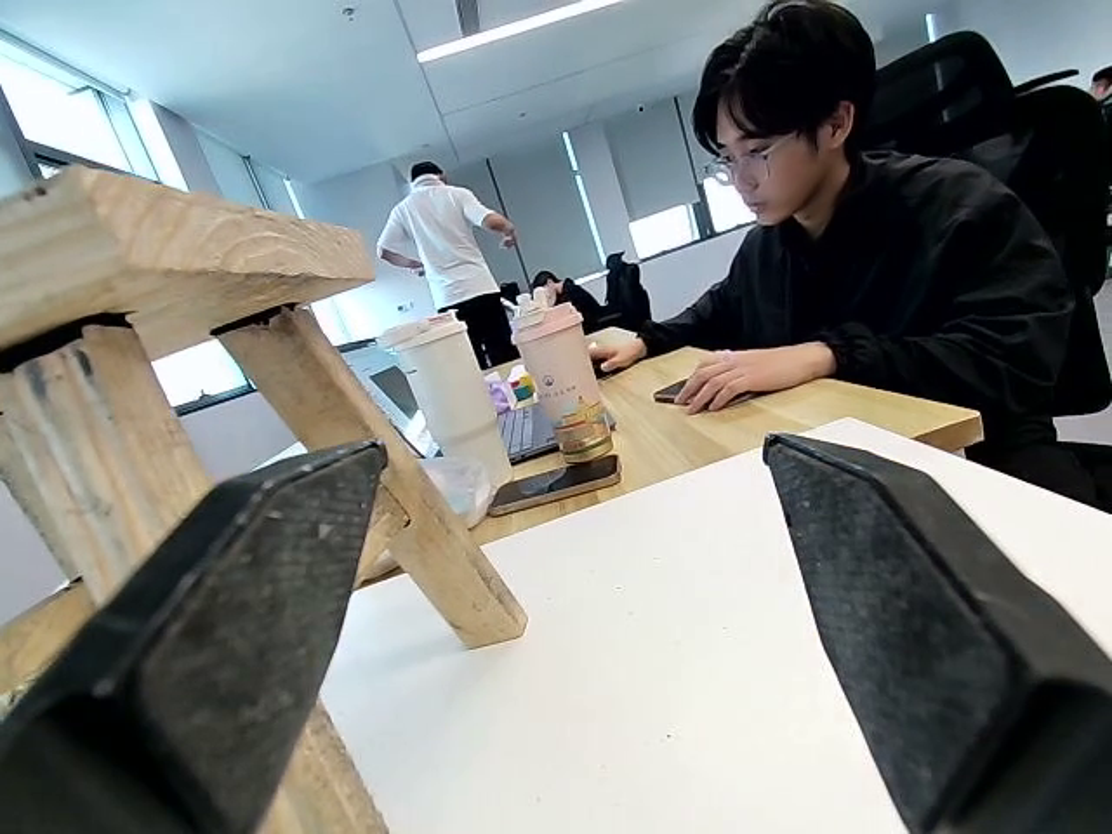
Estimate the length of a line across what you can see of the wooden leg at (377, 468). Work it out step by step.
Actual size ≈ 20.8 cm
Edge pixels: (262, 324), (513, 637)
Size in the image = √((513 - 262)² + (637 - 324)²) = 401 px
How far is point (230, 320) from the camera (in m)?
0.198
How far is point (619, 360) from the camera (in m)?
1.096
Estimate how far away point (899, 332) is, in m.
0.670
